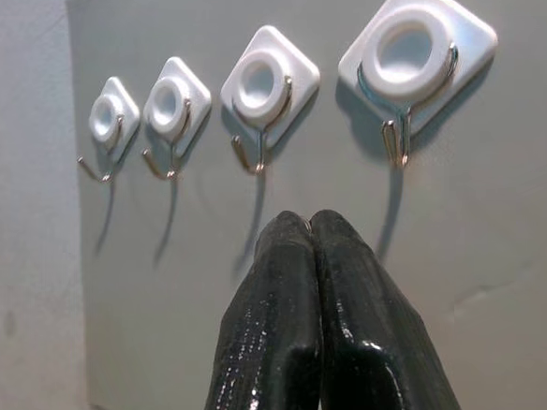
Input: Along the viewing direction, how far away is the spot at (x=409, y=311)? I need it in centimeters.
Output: 6.5
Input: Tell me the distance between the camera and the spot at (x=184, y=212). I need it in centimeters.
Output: 20.5
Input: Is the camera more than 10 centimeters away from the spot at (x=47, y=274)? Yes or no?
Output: Yes
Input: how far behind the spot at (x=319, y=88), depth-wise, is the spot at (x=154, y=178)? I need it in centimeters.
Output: 6.6
